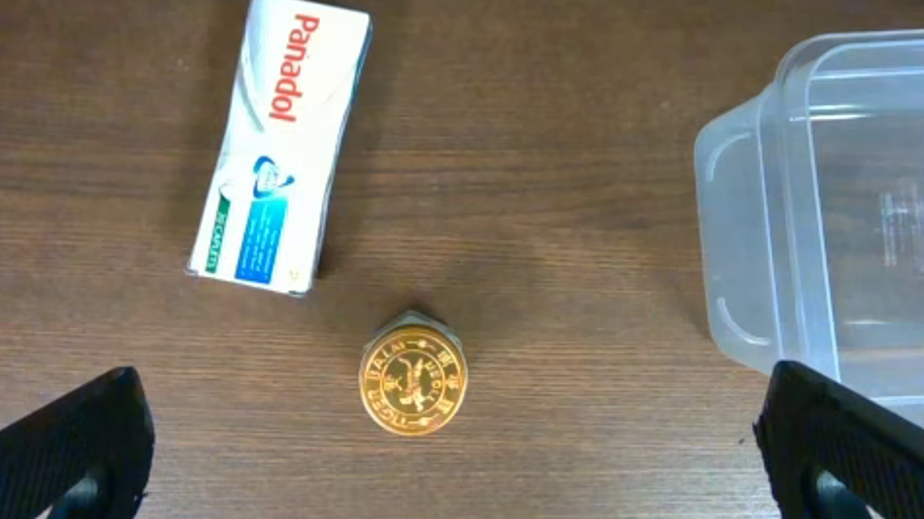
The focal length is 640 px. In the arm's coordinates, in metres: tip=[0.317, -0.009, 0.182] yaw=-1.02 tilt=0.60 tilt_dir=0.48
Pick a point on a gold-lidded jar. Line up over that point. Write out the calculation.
Gold-lidded jar: at (414, 369)
Spot straight below the gripper: (436, 311)
Offset right in the picture ≈ -0.009 m
Offset up in the picture ≈ -0.018 m
Picture right, in the arm's axes = (cos(yaw), sin(yaw)) = (cos(-1.02), sin(-1.02)) = (0.523, -0.852)
Picture up, in the arm's axes = (-sin(yaw), cos(yaw)) = (0.852, 0.523)
Move = offset right × picture right + offset up × picture up = -0.009 × (0.523, -0.852) + (-0.018) × (0.852, 0.523) = (-0.020, -0.002) m
New position = tip + move = (0.317, -0.009) + (-0.020, -0.002) = (0.297, -0.011) m
Distance to move = √((-0.020)² + (-0.002)²) = 0.02010 m
Lined up already (within 0.02 m)? 0.02010 ≥ 0.02, so no
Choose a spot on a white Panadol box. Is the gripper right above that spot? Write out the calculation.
White Panadol box: at (307, 38)
Spot straight below the gripper: (436, 311)
Offset right in the picture ≈ -0.058 m
Offset up in the picture ≈ 0.114 m
Picture right, in the arm's axes = (cos(yaw), sin(yaw)) = (cos(-1.02), sin(-1.02)) = (0.523, -0.852)
Picture up, in the arm's axes = (-sin(yaw), cos(yaw)) = (0.852, 0.523)
Move = offset right × picture right + offset up × picture up = -0.058 × (0.523, -0.852) + 0.114 × (0.852, 0.523) = (0.067, 0.109) m
New position = tip + move = (0.317, -0.009) + (0.067, 0.109) = (0.384, 0.100) m
Distance to move = √(0.067² + 0.109²) = 0.128 m
Lined up (within 0.02 m)? 0.128 ≥ 0.02, so no
